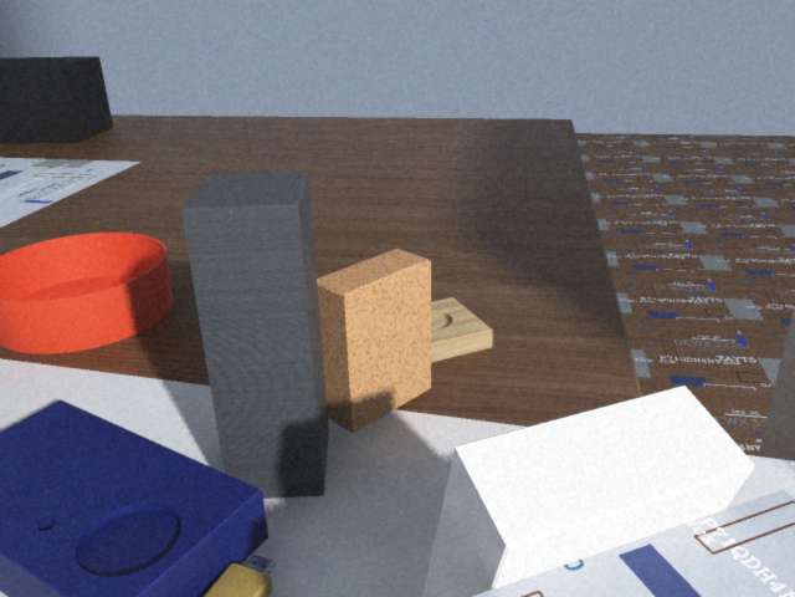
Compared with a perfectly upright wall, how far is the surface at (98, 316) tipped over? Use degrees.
3 deg

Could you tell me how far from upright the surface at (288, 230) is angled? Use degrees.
0 deg

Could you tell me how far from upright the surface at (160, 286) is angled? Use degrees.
3 deg

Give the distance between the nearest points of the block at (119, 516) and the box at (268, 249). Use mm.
6 millimeters

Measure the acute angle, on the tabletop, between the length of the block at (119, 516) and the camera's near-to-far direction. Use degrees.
58 deg

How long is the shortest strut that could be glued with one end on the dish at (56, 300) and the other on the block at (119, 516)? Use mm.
82 millimeters

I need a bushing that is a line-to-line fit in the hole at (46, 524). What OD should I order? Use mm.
5 millimeters

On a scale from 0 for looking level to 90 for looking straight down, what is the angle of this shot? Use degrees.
25 deg

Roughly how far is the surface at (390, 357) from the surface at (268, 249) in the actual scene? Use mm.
94 millimeters

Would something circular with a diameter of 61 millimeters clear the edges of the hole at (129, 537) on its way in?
No

